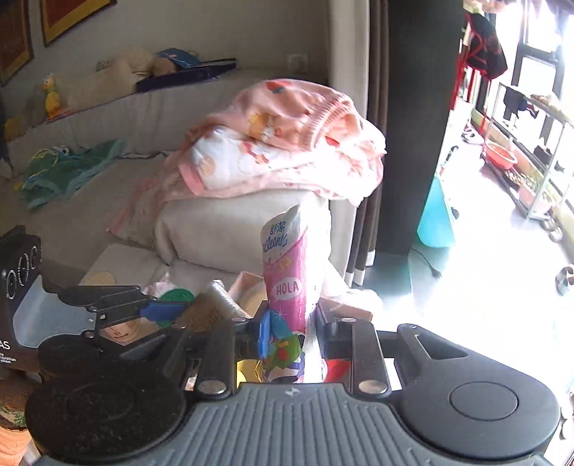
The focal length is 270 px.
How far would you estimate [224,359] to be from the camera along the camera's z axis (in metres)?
0.067

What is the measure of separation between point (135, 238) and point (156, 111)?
0.582 meters

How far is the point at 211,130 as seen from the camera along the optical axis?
38.8 centimetres

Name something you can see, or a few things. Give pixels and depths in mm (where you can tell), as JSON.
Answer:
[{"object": "swab pack", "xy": [212, 299]}, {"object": "black box", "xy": [14, 274]}, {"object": "tissue pack", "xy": [289, 274], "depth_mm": 111}, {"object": "beige sofa", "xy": [230, 230], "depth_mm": 394}]

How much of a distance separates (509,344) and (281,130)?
1.191 meters

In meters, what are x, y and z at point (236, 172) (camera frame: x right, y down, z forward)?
(-0.071, -0.085, 0.373)

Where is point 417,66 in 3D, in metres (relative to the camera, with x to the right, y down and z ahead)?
(0.347, -0.454, 0.573)

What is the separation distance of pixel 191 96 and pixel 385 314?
109.0cm

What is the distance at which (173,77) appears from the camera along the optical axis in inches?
33.04

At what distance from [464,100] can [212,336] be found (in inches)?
54.78

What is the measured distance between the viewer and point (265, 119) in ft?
1.244

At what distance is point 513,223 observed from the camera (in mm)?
1311

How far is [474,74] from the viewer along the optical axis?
2.854 ft

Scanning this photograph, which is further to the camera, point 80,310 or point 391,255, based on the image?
point 391,255

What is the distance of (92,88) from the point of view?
0.873m

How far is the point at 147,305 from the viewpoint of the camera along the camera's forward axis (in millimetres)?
225

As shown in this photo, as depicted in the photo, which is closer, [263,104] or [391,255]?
[263,104]

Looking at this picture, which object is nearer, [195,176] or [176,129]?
[195,176]
